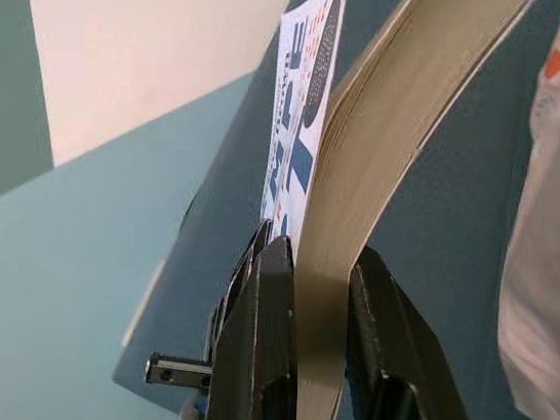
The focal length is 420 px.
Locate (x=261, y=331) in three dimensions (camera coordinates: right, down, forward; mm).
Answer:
(-3, 20, 71)

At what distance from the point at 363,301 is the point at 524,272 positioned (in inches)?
13.55

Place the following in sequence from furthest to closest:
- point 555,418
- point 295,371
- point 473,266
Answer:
point 473,266, point 555,418, point 295,371

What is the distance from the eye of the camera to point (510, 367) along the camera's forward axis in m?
0.392

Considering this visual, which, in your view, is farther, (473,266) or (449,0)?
(473,266)

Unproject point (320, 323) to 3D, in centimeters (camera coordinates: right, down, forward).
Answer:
(0.8, 2.3, 8.4)

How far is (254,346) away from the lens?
0.226ft

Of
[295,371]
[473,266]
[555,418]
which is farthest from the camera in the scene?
[473,266]

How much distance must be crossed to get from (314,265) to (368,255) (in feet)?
0.042

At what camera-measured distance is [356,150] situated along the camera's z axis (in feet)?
0.253

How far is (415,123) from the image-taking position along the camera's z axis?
3.03 inches

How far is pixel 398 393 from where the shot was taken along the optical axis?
2.64 inches

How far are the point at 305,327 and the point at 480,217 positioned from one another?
477 millimetres

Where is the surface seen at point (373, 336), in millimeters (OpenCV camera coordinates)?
(16, 21, 71)

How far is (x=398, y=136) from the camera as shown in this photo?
7.7cm

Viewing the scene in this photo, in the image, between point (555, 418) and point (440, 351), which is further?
point (555, 418)

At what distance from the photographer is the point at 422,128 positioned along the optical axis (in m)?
0.077

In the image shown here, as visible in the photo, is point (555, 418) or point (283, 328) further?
point (555, 418)

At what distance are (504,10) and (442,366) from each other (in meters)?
0.062

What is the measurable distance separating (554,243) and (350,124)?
0.310 metres

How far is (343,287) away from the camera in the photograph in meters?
0.084

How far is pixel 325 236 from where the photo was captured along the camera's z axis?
0.267 ft
